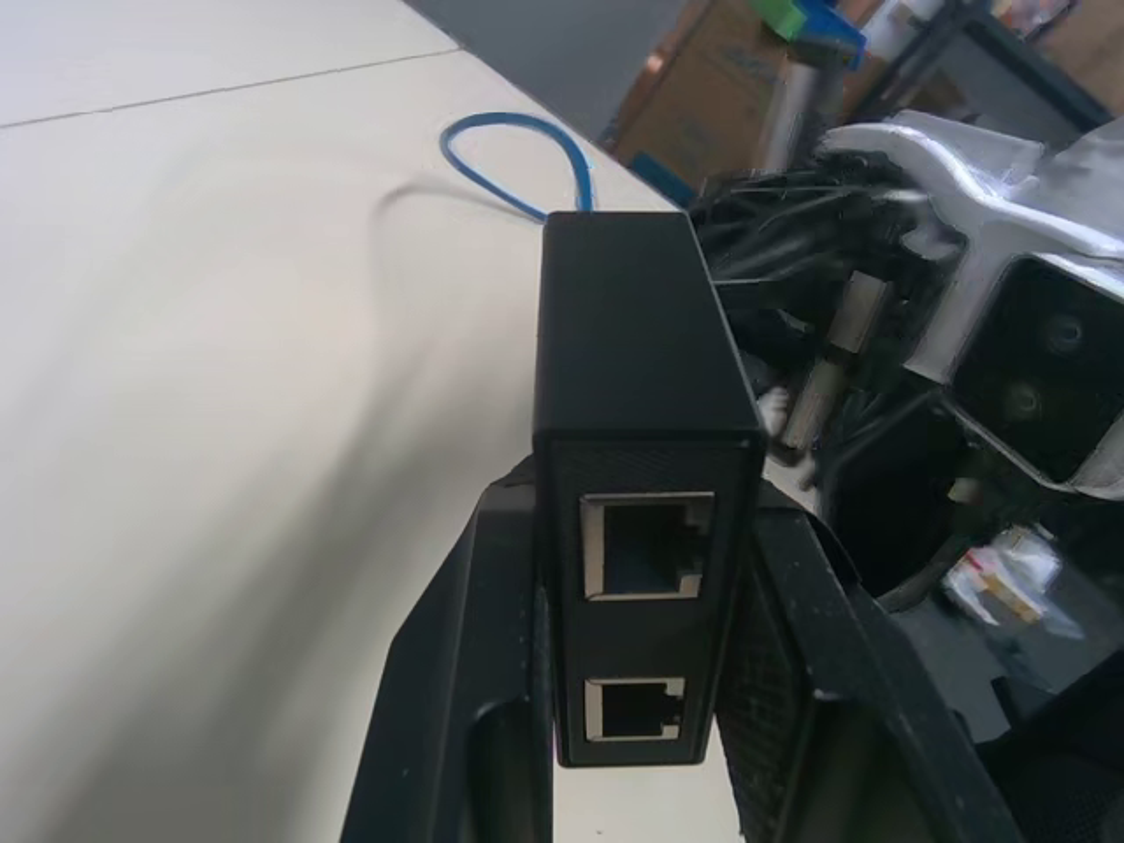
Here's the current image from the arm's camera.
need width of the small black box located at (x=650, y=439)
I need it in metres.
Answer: 0.021 m.
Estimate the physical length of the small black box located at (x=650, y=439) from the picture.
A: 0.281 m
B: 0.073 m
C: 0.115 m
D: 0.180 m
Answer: B
